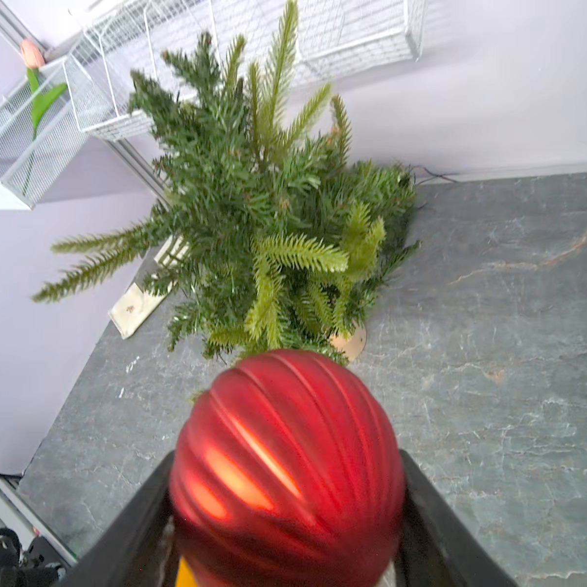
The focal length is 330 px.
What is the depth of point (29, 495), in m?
0.63
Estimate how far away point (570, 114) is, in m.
0.43
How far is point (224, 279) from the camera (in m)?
0.28
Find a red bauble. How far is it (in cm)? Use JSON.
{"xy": [287, 482], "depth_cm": 6.5}
